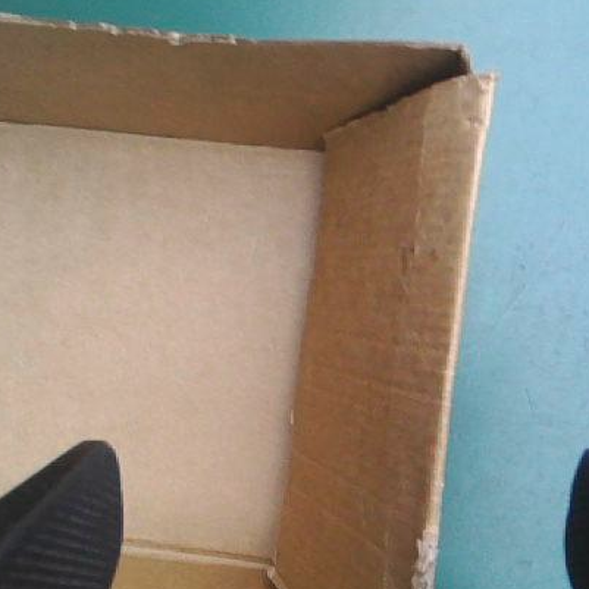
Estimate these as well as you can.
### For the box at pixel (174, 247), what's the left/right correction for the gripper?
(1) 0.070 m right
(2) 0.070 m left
(2) 0.070 m left

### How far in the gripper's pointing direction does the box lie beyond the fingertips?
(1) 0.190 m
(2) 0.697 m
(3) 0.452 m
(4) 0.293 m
(1) 0.190 m

